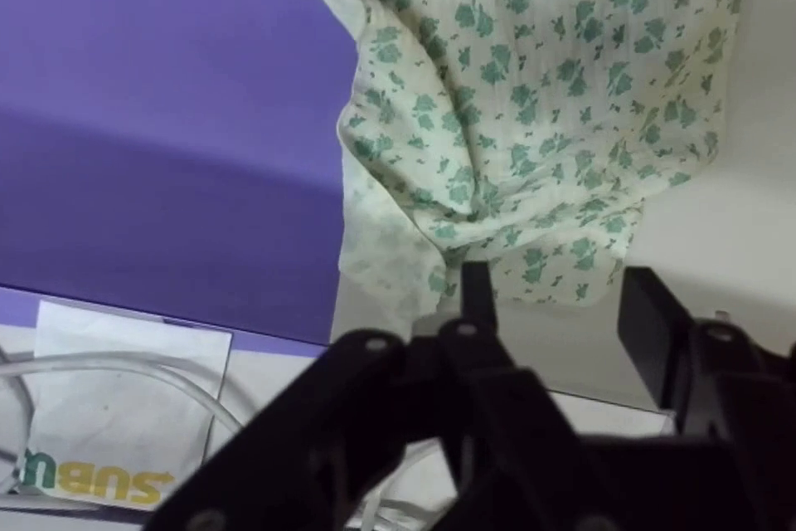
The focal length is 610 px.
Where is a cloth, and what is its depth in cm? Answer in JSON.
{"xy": [555, 99], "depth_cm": 41.9}
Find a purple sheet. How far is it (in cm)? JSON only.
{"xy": [124, 57], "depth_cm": 38.0}
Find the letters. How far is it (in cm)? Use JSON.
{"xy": [94, 476], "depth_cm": 45.1}
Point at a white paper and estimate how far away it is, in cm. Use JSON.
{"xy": [124, 398], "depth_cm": 43.8}
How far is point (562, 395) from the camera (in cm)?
50.2
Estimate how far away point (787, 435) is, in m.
0.09
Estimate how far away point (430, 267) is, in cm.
45.0
